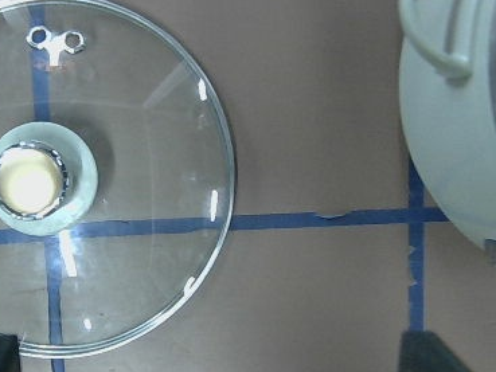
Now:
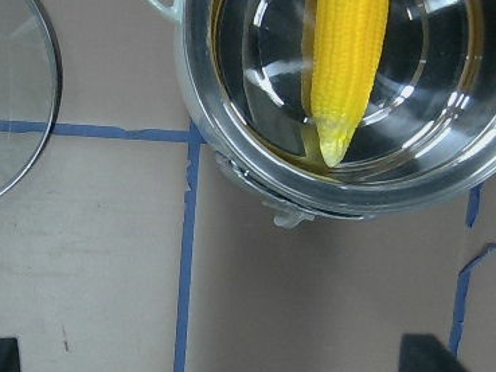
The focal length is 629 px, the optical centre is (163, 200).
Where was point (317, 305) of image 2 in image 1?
out of view
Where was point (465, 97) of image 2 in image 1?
out of view
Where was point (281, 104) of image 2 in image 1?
out of view
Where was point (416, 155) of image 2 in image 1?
out of view
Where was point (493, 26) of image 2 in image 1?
out of view
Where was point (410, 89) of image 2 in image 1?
out of view
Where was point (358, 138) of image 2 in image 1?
out of view
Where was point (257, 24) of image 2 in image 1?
out of view
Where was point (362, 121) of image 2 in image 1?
out of view
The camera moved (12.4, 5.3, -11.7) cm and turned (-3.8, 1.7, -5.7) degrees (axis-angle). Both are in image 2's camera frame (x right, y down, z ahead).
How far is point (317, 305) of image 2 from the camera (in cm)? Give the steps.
Match in image 1: out of view, so can't triangulate
Depth by eye: about 54.5 cm
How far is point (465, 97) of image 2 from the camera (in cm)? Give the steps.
Match in image 1: out of view, so can't triangulate
Depth by eye: about 42.7 cm
